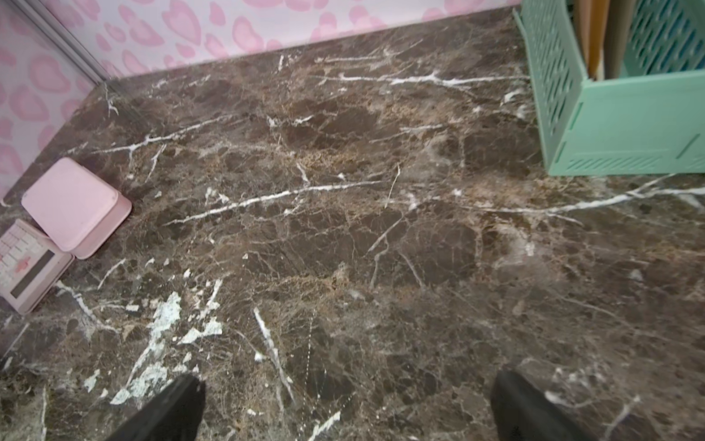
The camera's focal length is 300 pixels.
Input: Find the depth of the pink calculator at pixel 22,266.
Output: roughly 0.377 meters
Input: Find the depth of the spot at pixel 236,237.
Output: roughly 0.335 meters
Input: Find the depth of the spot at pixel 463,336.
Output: roughly 0.232 meters
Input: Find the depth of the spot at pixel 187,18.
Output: roughly 0.549 meters
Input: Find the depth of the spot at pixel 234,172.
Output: roughly 0.390 meters
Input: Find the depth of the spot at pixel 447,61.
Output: roughly 0.392 meters
